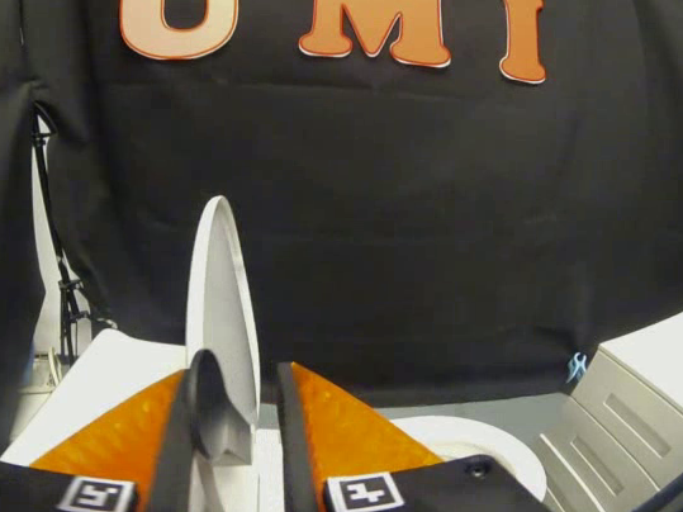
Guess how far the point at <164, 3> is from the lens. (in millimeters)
Around 740 mm.

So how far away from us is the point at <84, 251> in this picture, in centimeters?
Around 108.1 cm.

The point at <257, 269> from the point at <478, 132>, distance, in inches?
Around 30.4 in.

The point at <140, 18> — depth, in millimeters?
Around 748 mm.

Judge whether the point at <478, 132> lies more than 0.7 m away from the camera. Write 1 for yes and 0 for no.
1

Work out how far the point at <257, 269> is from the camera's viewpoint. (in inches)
Around 45.8 in.

